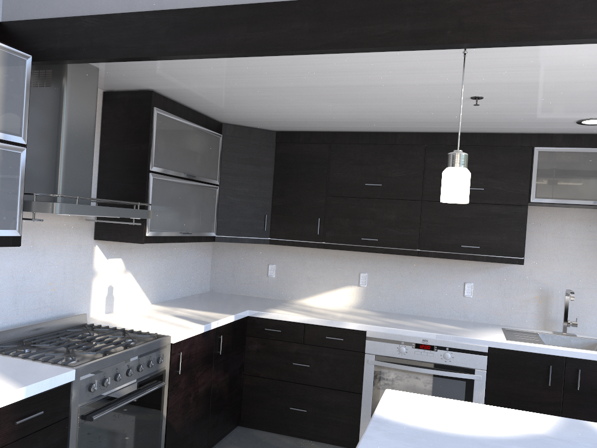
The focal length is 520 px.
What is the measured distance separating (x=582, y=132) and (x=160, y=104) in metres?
2.75

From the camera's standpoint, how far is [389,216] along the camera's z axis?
3.86 metres

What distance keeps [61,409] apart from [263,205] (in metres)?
2.33

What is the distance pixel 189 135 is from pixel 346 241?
55.2 inches

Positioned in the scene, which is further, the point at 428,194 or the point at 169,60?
the point at 428,194

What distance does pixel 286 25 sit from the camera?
1.97 metres

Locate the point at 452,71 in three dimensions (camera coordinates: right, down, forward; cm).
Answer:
(70, -73, 235)

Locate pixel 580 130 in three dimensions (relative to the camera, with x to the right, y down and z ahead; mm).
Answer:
(1860, -665, 3404)

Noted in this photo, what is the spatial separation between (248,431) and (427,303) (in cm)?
168

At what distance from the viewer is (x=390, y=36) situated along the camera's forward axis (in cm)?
185

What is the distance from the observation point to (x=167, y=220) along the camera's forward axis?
3291mm

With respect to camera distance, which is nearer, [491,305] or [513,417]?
[513,417]

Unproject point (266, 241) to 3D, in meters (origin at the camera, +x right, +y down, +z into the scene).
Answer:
(-0.26, 0.07, 4.14)

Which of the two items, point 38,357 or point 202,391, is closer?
point 38,357

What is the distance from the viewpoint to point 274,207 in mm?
4139

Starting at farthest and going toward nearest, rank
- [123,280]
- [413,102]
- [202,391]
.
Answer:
[123,280], [202,391], [413,102]

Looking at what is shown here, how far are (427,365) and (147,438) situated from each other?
1.80 metres

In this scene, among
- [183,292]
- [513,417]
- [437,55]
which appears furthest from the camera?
[183,292]

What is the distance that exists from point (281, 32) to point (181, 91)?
4.14 ft

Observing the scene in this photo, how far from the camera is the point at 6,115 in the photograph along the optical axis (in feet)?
6.89

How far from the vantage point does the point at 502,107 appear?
115 inches

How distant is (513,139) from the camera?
3.60 metres

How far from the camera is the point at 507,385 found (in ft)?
10.8
